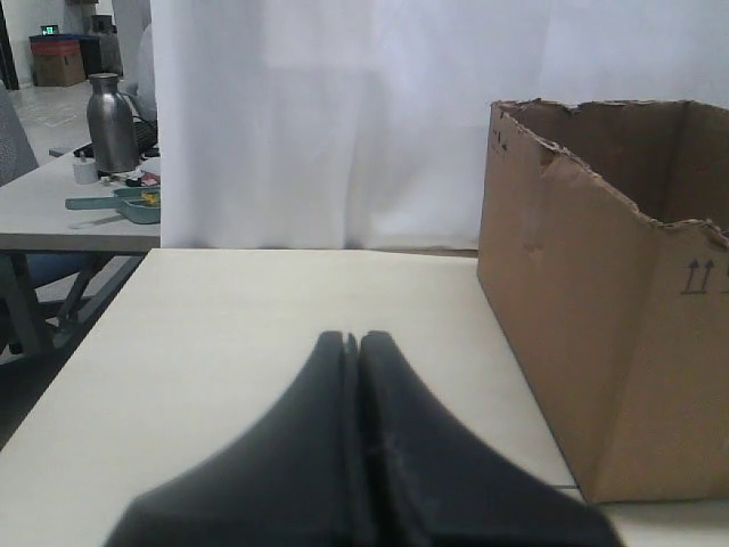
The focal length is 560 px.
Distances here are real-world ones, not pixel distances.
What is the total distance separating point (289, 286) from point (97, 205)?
371 millimetres

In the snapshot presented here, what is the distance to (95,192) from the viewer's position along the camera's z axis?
2.907 feet

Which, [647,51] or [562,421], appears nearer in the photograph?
[562,421]

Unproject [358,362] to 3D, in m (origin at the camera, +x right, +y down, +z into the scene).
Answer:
(-0.001, 0.021, 0.103)

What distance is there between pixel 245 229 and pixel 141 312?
6.79 inches

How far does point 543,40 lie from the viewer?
24.05 inches

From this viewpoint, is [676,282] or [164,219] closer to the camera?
[676,282]

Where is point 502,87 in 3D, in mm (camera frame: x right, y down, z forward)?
(157, -180, 629)

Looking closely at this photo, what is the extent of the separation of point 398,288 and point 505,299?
12.3cm

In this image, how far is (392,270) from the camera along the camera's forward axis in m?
0.646

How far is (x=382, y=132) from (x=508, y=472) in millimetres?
588

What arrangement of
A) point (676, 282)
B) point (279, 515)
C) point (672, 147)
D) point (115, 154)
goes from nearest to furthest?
point (279, 515) < point (676, 282) < point (672, 147) < point (115, 154)

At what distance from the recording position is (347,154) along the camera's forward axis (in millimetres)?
639

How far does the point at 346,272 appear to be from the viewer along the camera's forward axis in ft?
2.094

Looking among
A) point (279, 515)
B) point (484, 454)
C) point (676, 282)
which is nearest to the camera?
point (279, 515)

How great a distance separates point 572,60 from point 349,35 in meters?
0.246

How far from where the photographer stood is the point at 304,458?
0.068 m

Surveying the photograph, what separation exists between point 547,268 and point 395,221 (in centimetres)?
28.8

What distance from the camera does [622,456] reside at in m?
0.341

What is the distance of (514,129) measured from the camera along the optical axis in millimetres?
502

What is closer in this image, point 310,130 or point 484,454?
point 484,454

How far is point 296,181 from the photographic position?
655 millimetres

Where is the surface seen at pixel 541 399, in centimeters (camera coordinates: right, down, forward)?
(13.8, 11.7, 43.5)
